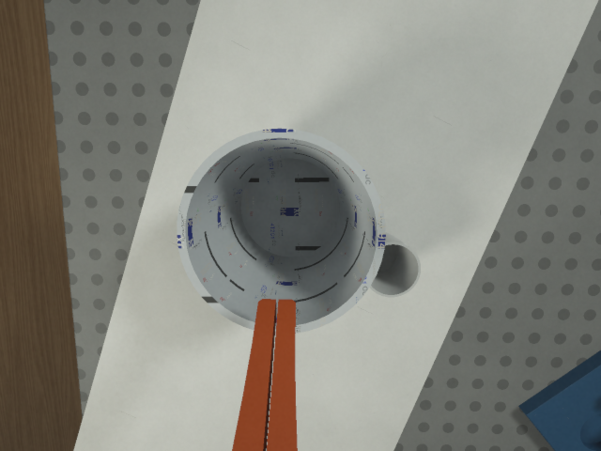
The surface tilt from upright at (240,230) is 9°.
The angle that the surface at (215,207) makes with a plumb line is 3°.
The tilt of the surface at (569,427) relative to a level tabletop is 0°.
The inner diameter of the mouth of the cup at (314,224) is 8.6 centimetres.
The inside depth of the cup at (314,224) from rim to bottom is 10.5 centimetres.
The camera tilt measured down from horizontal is 80°.
